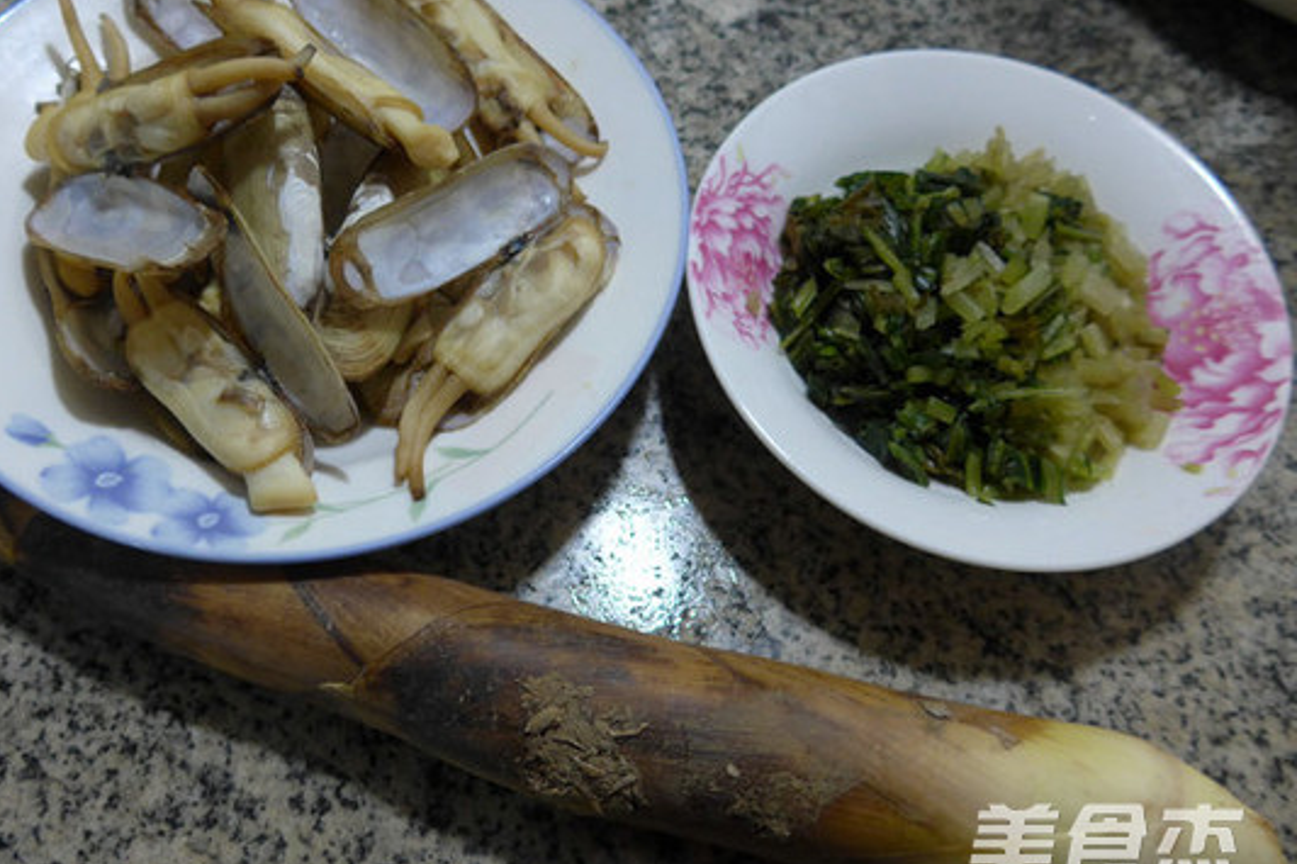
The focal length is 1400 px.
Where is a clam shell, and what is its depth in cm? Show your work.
Pixel: (448, 227)
Endpoints: (334, 283), (568, 169)
Size in the image = sqrt((568 - 334)**2 + (283 - 169)**2) = 260 px
Real size ~ 6.5 cm
Depth = focal length * real size / size in the image = 1400 * 6.5 / 260 = 35.0 cm
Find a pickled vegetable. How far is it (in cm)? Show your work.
Pixel: (977, 322)
Endpoints: (787, 225), (1161, 424)
Size in the image = sqrt((1161 - 787)**2 + (424 - 225)**2) = 424 px
Real size ~ 11.3 cm
Depth = focal length * real size / size in the image = 1400 * 11.3 / 424 = 37.3 cm
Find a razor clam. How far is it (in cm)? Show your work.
Pixel: (504, 327)
Endpoints: (395, 478), (602, 215)
Size in the image = sqrt((602 - 395)**2 + (478 - 215)**2) = 335 px
Real size ~ 8.3 cm
Depth = focal length * real size / size in the image = 1400 * 8.3 / 335 = 34.7 cm
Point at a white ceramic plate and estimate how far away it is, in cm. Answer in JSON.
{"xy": [103, 436], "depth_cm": 33.9}
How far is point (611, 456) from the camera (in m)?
0.39
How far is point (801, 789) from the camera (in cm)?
31.4
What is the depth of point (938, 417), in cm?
36.6
